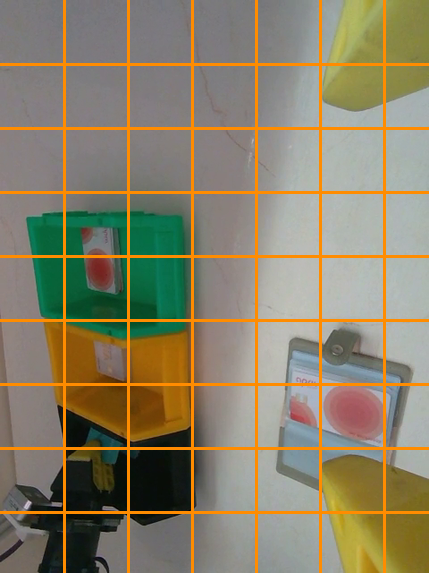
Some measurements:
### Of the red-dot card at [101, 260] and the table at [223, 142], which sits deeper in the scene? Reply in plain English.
My answer is the red-dot card.

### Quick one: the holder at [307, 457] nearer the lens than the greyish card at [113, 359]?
yes

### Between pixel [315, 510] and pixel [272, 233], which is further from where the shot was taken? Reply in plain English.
Pixel [315, 510], I'd say.

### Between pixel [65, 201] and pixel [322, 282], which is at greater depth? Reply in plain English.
Pixel [65, 201] is the more distant one.

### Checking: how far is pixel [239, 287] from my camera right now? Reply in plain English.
Roughly 35.7 cm.

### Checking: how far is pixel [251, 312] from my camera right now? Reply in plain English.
Depth: 35.6 cm.

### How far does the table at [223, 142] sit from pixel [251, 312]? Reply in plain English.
Around 16.5 cm.

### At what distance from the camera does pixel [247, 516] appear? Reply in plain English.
43.0 cm.

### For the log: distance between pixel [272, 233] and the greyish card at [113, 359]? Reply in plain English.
I'd say 28.0 cm.

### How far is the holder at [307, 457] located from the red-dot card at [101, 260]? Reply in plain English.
The distance is about 32.6 cm.

